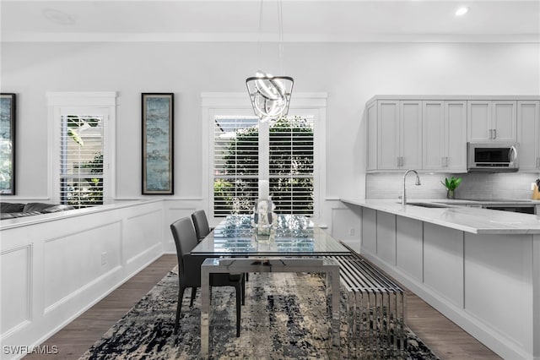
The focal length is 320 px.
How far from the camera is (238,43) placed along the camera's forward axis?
4.96 meters

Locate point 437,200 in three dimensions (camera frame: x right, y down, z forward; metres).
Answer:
(2.39, 0.30, 4.60)

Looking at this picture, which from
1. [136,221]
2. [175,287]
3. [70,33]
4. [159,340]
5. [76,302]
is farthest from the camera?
[70,33]

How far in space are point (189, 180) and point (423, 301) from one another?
3.51 metres

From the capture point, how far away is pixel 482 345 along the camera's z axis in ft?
7.24

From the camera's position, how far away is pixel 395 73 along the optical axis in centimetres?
501

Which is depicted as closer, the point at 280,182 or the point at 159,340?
the point at 159,340

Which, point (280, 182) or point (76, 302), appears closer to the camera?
point (76, 302)

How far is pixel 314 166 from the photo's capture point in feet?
16.4

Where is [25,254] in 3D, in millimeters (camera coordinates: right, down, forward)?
(-1571, 480, 2068)

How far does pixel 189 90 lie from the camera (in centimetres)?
495

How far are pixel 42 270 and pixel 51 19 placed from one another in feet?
13.0

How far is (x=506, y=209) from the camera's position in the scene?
4070 mm

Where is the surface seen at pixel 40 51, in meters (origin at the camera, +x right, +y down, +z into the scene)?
(-3.53, -1.98, 4.94)

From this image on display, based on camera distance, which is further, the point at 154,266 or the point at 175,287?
the point at 154,266

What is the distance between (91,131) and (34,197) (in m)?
1.33

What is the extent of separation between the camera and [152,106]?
16.1ft

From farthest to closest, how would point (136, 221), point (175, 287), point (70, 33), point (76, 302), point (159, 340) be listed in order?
point (70, 33), point (136, 221), point (175, 287), point (76, 302), point (159, 340)

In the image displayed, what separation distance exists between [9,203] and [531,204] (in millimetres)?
7223

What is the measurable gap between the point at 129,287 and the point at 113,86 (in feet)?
10.3

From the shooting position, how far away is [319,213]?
4996 millimetres

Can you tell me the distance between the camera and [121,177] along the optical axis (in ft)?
16.3

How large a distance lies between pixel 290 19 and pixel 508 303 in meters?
4.10
